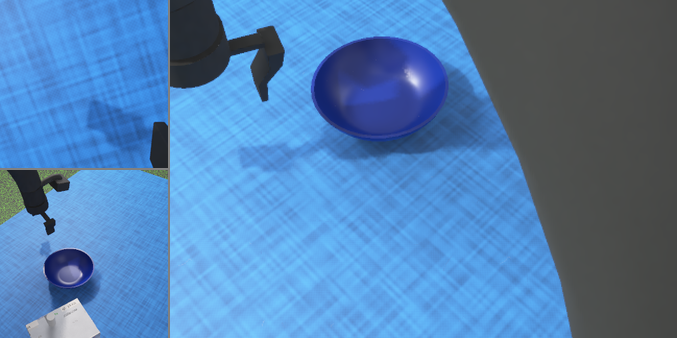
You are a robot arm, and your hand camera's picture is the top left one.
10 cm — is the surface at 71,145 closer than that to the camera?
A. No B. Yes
A
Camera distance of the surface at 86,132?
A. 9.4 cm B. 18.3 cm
B
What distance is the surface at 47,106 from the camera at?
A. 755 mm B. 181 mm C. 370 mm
B
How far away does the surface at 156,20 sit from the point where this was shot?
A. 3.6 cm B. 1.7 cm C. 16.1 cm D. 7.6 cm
C
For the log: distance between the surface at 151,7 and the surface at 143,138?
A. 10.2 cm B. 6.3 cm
A
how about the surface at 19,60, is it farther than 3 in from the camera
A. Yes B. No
A
